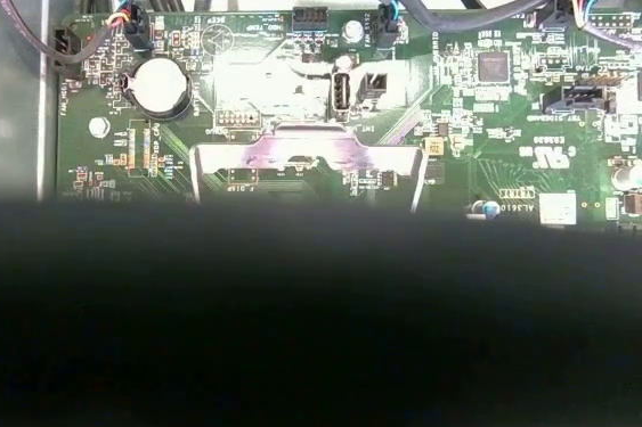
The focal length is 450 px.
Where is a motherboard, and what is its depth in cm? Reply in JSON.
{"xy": [509, 121], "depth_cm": 16.5}
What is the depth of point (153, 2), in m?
0.181
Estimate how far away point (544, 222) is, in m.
0.163
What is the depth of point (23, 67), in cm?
15.2
